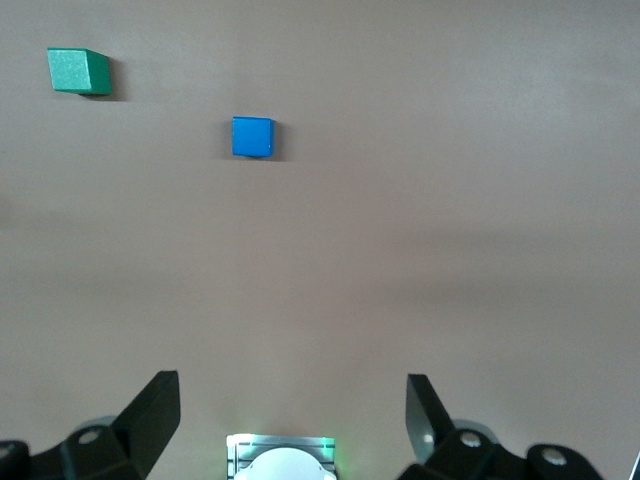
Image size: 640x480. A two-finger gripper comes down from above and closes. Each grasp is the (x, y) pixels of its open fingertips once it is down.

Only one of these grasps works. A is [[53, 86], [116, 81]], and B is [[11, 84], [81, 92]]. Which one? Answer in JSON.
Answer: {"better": "A", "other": "finger_hits_object"}

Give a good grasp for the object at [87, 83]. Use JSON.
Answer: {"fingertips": [[82, 104], [85, 42]]}

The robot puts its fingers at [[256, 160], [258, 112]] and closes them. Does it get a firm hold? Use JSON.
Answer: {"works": true}

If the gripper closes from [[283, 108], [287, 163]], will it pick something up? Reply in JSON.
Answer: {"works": false, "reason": "slips"}

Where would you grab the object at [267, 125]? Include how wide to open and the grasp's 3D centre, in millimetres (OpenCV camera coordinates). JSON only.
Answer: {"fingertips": [[229, 135], [282, 138]], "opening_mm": 72, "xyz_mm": [-90, -143, 528]}

